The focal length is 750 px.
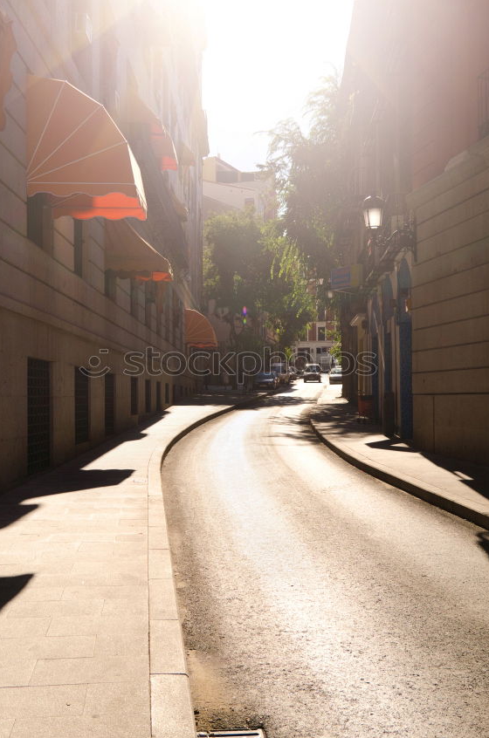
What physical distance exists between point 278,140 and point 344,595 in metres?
28.6

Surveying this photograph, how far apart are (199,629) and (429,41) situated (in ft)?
43.7

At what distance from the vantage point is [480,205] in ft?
40.7

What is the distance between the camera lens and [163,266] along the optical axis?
1898cm

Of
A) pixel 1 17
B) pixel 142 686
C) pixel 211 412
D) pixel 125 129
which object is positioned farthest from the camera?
pixel 211 412

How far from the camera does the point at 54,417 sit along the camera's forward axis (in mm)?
12865

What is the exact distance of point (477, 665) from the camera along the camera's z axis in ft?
13.6

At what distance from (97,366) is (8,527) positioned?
9.61 m

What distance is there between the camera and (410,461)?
13223 mm

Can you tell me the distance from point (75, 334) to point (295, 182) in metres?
19.4

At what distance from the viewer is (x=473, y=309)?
41.6ft

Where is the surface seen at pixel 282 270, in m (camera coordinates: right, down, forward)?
(1.74, -4.50, 34.53)

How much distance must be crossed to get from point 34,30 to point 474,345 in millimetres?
8687

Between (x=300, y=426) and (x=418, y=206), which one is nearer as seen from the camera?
(x=418, y=206)

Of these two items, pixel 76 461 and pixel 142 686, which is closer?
pixel 142 686

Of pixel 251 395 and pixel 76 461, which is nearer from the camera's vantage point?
pixel 76 461

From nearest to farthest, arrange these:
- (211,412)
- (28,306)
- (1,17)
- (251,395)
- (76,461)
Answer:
(1,17)
(28,306)
(76,461)
(211,412)
(251,395)

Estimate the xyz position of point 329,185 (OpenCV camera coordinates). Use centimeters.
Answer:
(350, -757, 3108)

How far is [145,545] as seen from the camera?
669 centimetres

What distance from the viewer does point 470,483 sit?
10351mm

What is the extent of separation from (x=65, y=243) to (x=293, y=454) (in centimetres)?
640

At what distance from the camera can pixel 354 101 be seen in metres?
27.3

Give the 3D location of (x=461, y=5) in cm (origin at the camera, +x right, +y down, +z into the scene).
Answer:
(393, -659, 1372)
